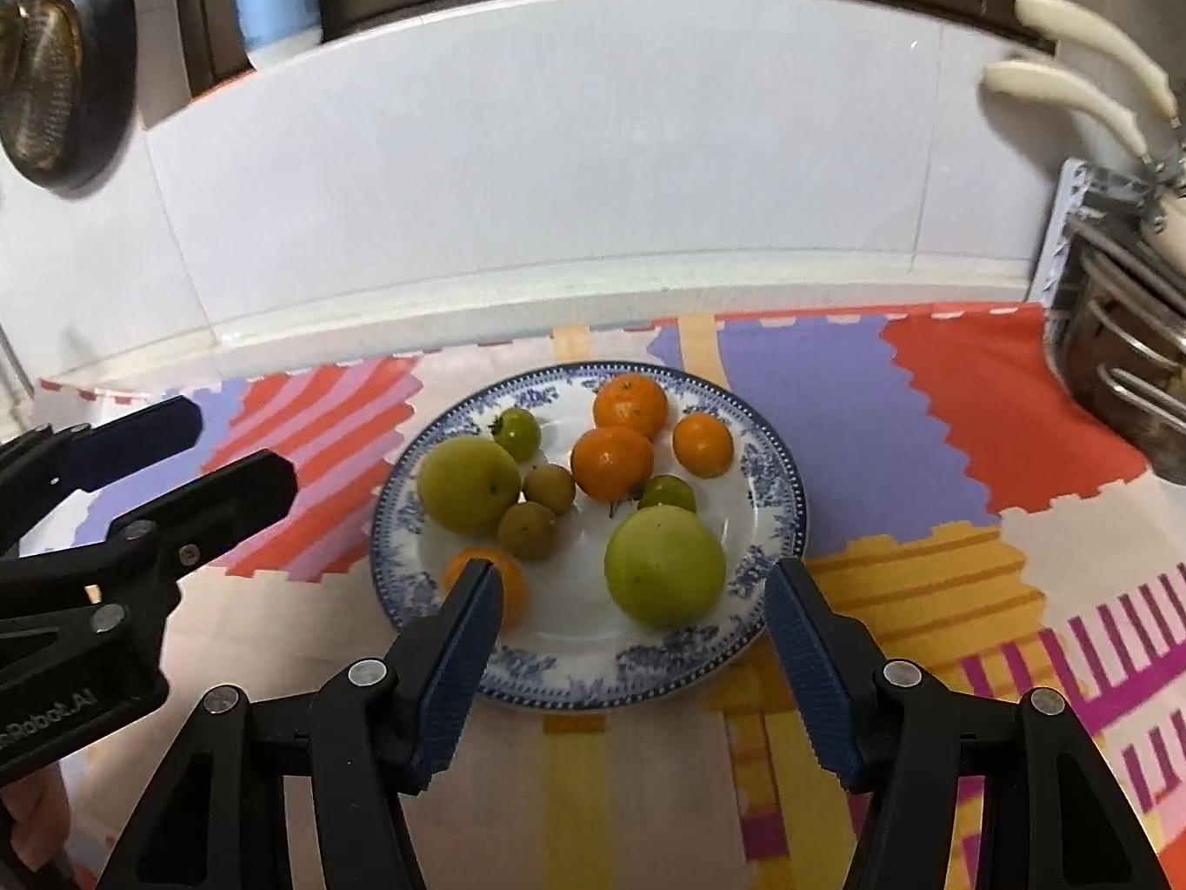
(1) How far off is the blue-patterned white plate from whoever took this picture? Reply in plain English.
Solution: The blue-patterned white plate sits 0.201 m from the camera.
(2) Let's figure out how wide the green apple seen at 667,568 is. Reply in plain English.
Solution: The real-world width of the green apple seen at 667,568 is close to 0.048 m.
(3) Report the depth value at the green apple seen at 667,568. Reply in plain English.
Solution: The picture puts the green apple seen at 667,568 at a depth of 0.196 m.
